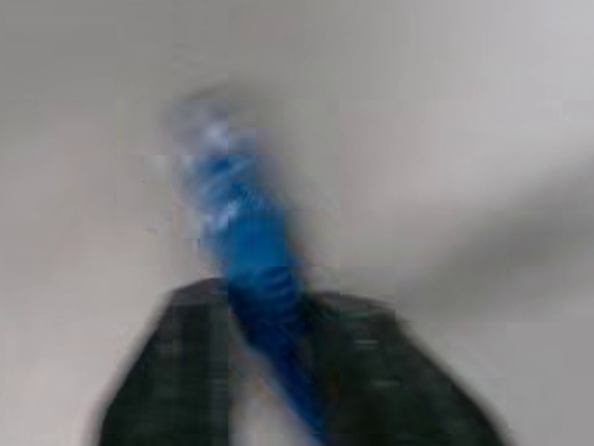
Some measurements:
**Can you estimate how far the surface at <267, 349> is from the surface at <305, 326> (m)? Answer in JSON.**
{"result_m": 0.008}

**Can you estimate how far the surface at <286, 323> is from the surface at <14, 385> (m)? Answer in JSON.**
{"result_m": 0.050}

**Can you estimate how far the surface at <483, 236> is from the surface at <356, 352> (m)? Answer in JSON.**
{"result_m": 0.040}

